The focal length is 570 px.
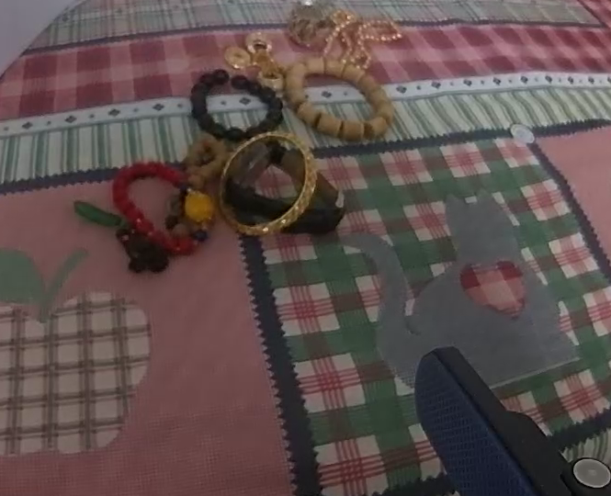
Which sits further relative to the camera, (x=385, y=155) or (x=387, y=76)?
(x=387, y=76)

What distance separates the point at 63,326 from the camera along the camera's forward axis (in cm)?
28.9

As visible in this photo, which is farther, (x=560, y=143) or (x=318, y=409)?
(x=560, y=143)

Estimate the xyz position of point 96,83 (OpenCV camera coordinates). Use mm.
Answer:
(-163, -130, 413)

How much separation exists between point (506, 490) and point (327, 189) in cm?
28.5

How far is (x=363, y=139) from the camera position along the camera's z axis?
414mm

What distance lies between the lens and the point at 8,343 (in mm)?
276

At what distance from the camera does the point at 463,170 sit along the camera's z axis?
40.9cm

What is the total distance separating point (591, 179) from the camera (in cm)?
42.6

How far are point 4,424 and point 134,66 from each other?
0.996 feet

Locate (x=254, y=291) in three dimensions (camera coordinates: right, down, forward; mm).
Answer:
(-29, 25, 324)

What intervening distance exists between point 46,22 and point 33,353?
1.086 ft

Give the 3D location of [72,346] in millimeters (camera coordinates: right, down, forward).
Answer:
(-122, 55, 283)

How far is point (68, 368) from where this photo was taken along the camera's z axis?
27.5cm

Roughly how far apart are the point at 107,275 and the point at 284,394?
0.404ft

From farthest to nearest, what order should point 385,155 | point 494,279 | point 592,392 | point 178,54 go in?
point 178,54 > point 385,155 > point 494,279 > point 592,392

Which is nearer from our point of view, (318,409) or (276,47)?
(318,409)

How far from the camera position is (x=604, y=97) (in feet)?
1.661

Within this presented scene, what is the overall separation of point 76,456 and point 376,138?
11.64 inches

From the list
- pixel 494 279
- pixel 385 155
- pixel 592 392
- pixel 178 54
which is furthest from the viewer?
pixel 178 54

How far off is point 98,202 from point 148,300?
0.081 m

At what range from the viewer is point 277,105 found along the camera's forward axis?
16.30 inches

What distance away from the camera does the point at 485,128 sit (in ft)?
1.449
